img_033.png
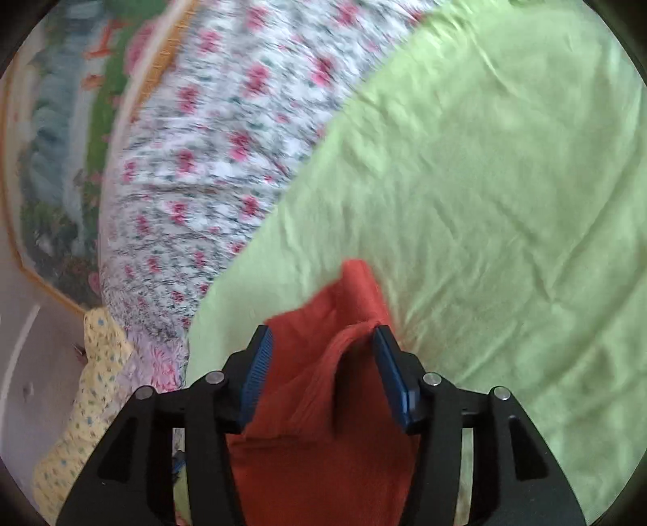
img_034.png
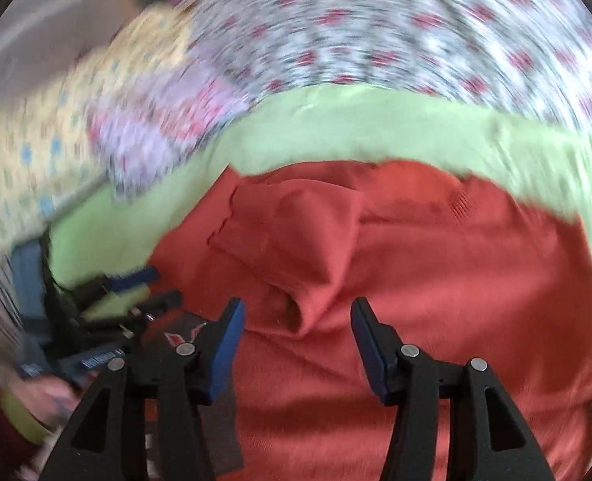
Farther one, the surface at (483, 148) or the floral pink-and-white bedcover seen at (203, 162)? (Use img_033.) the floral pink-and-white bedcover seen at (203, 162)
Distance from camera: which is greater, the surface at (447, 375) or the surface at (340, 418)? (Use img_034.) the surface at (340, 418)
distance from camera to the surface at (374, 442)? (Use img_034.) around 108 mm
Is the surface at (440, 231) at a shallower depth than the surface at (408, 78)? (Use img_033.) yes
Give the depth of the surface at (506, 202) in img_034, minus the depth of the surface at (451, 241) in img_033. 57 mm
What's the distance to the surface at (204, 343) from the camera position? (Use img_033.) around 515 mm
